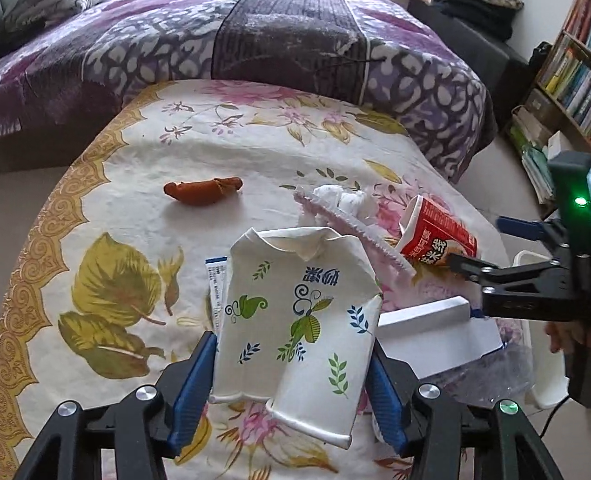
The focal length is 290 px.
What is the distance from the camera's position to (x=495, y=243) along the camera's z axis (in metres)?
0.318

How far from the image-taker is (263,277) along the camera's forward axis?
0.108m

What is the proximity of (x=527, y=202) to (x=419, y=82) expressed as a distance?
2.509ft

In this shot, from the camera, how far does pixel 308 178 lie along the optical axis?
1.042 ft

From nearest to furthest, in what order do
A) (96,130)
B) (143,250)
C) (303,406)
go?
(303,406)
(143,250)
(96,130)

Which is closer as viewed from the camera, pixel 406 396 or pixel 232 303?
pixel 406 396

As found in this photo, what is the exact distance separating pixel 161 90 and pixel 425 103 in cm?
46.1

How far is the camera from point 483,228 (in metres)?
0.328

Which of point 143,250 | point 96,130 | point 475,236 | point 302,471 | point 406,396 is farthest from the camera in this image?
point 96,130

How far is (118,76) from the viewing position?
1.344 ft

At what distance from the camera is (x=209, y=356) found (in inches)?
3.86

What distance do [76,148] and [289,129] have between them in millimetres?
587

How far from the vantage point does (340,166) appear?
0.328 meters

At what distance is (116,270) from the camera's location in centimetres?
23.5

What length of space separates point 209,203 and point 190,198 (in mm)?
21

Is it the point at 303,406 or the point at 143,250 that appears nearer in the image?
the point at 303,406

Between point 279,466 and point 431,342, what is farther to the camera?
point 431,342

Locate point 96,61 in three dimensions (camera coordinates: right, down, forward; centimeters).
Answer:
(-38.3, -36.6, 37.9)

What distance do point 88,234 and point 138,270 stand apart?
84 millimetres

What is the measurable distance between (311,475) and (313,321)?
16.3 centimetres

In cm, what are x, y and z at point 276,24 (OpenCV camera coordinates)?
(-3.1, -38.6, 40.3)

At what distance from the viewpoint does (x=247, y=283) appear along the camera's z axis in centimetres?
10.8

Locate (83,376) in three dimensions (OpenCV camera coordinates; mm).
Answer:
(-186, 114, 178)
